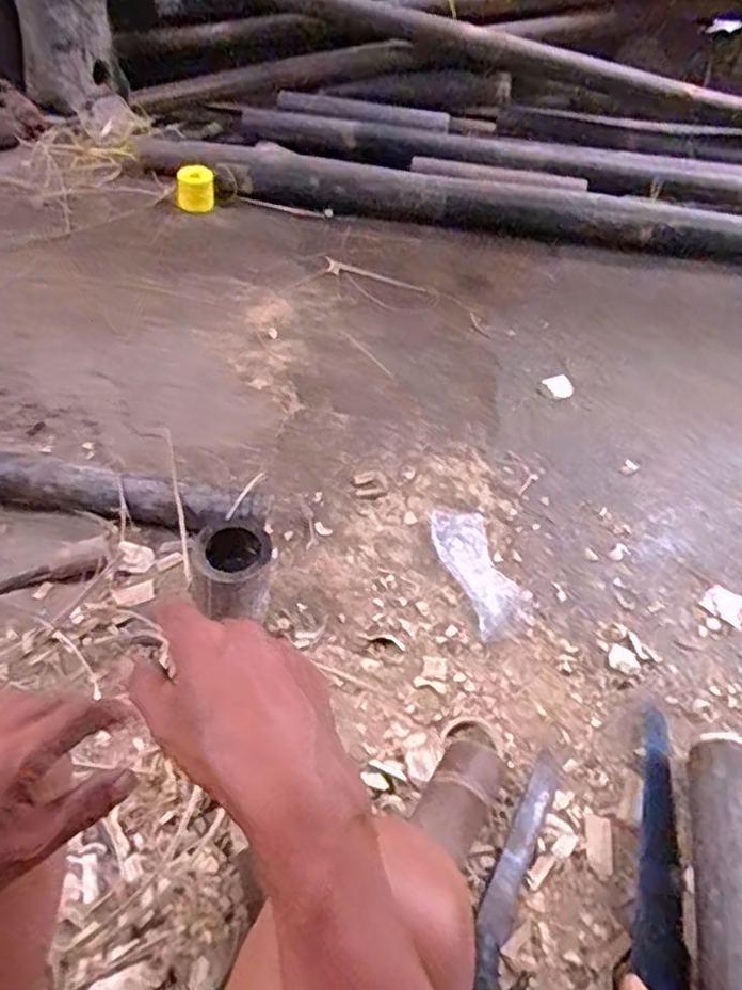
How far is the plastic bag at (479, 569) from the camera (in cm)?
101.5
